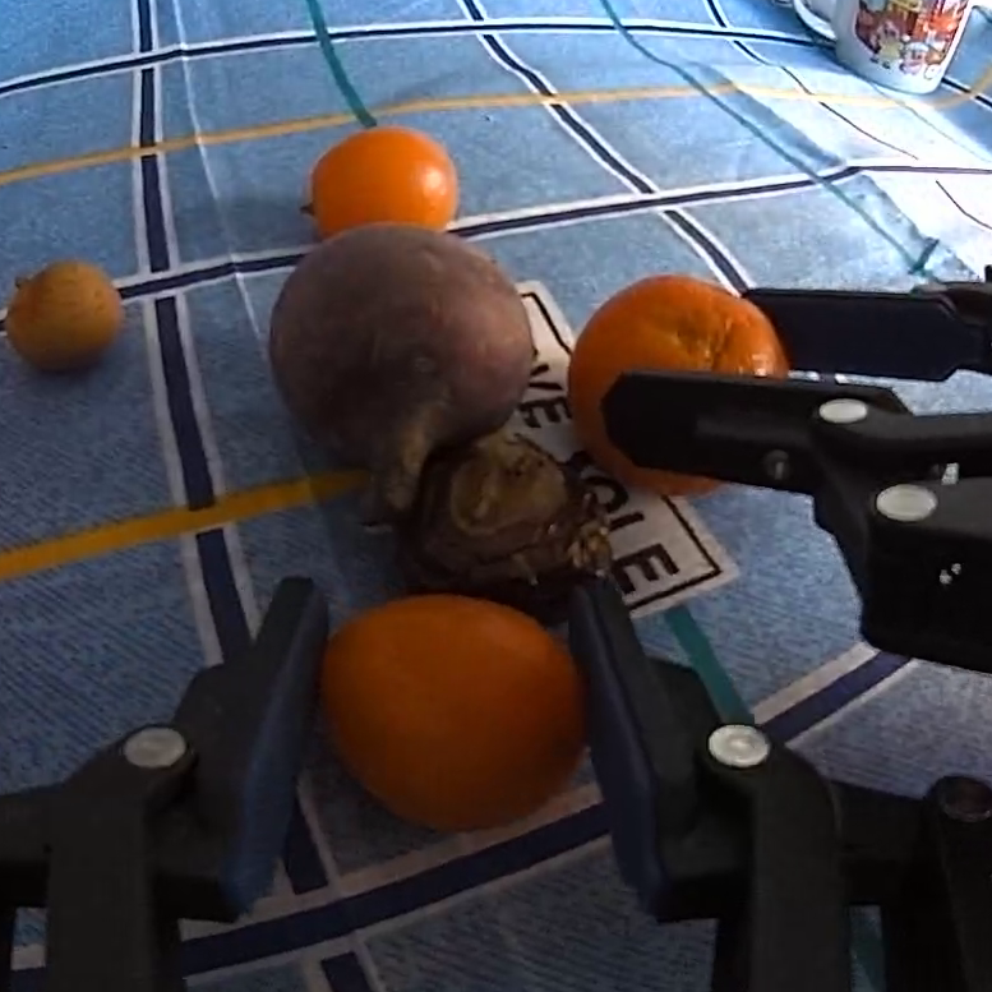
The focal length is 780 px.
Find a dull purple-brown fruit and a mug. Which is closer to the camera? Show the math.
Dull purple-brown fruit: at (401, 338), depth: about 13.1 cm
Mug: at (890, 4), depth: about 35.0 cm
Compare the depths: 13.1 < 35.0
Closer to the camera: dull purple-brown fruit
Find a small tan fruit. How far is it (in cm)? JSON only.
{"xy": [68, 309], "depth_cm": 16.0}
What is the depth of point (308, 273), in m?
0.139
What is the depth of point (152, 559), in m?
0.137
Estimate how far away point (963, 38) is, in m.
0.396
